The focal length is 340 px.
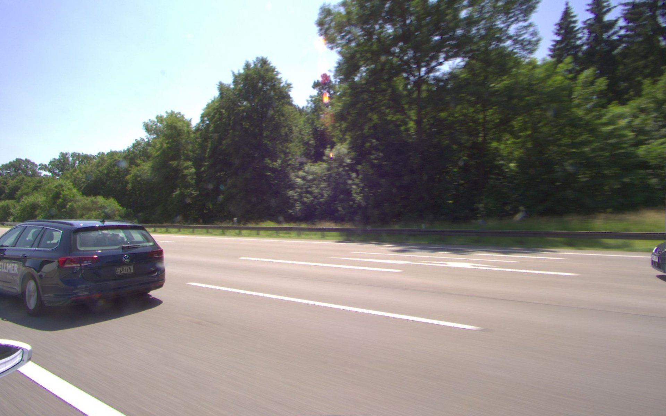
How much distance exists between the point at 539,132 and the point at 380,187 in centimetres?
1415

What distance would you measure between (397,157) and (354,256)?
20388mm

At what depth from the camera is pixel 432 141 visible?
30699 mm

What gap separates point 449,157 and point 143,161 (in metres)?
54.7

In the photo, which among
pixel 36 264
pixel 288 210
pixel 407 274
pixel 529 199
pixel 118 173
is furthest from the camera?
pixel 118 173

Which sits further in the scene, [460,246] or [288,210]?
[288,210]

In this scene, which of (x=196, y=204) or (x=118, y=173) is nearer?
(x=196, y=204)

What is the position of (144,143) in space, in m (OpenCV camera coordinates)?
(-34.79, -12.61, 62.54)

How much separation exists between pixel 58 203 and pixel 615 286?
69.6 metres

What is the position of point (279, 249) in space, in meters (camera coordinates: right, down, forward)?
(-2.42, 1.53, 15.30)

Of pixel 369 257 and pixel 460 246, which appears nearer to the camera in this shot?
pixel 369 257

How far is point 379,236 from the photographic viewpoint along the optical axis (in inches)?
947

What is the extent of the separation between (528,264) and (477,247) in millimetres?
6067

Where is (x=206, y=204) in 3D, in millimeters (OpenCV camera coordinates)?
(-16523, -1274, 44412)

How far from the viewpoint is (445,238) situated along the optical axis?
746 inches

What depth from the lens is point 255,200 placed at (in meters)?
43.0

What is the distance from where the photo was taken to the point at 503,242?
56.8 feet

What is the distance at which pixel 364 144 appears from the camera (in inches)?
1451

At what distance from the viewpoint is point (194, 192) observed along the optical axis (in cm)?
4510

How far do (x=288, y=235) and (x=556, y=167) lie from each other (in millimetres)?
22638

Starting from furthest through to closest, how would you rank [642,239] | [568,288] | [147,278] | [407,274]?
[642,239]
[407,274]
[568,288]
[147,278]

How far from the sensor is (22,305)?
5.85 m

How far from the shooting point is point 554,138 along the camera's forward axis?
85.8 ft
